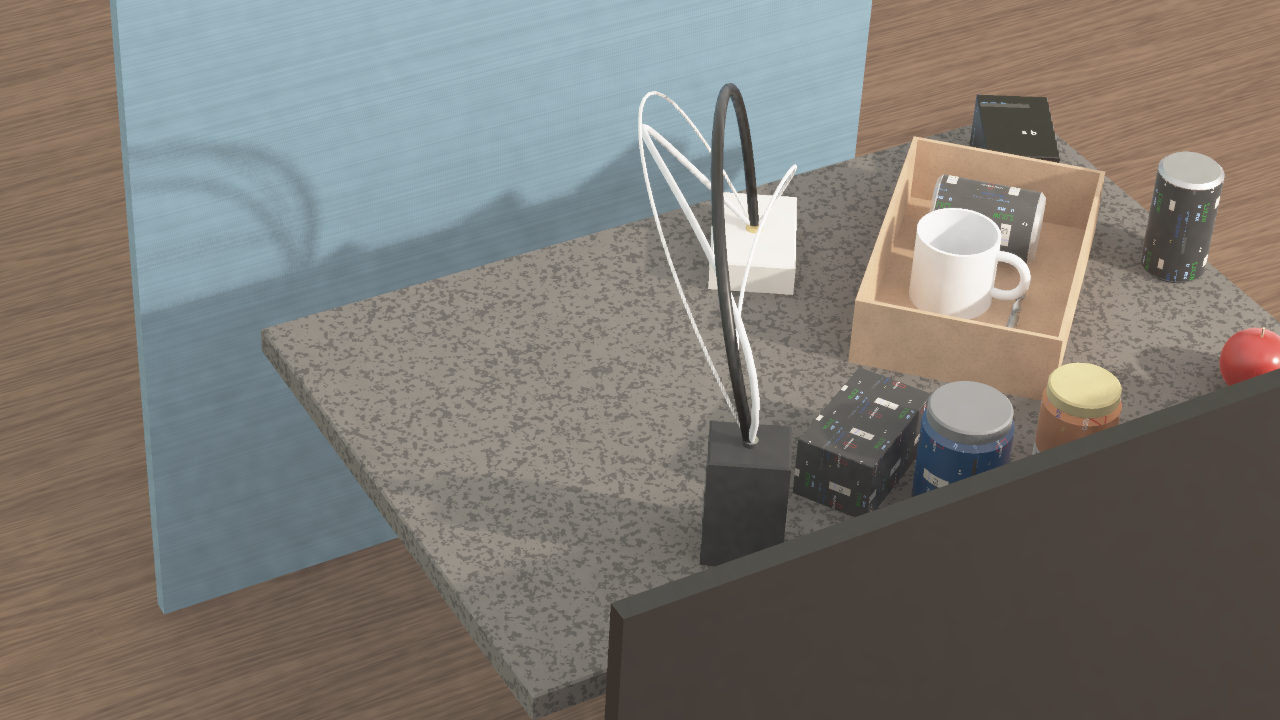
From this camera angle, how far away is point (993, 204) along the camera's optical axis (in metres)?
2.85

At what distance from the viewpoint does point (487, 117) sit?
317.5 cm

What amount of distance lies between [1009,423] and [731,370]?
0.879ft

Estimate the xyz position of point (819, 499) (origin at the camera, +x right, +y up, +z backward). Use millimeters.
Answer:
(164, -127, -2581)

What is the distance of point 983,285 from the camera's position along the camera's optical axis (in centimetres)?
279.4

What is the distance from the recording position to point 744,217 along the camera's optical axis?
2.85 metres

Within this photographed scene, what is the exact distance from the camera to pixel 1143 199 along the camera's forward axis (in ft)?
13.60

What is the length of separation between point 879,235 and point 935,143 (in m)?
0.18

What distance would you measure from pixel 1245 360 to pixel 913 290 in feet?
1.10

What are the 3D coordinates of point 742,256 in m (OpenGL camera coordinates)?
(0.102, 0.103, -2.823)

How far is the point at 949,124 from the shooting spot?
4.28 m

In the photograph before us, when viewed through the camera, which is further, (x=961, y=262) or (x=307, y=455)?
(x=307, y=455)

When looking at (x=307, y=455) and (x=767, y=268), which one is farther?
(x=307, y=455)

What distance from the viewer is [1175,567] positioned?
2467mm

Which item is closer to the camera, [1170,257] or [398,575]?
[1170,257]

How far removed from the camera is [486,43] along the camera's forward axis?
3.11m

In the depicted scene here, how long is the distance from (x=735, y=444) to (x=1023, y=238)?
529 mm
